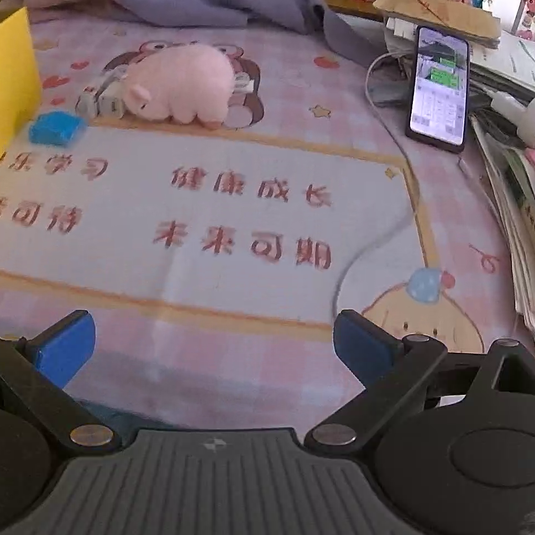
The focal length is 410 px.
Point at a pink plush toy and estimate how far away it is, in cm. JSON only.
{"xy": [187, 82], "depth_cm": 35.9}
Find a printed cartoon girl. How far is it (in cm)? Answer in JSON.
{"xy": [414, 307], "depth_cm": 27.1}
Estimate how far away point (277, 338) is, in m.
0.255
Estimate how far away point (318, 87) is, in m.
0.472
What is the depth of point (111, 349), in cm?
24.5
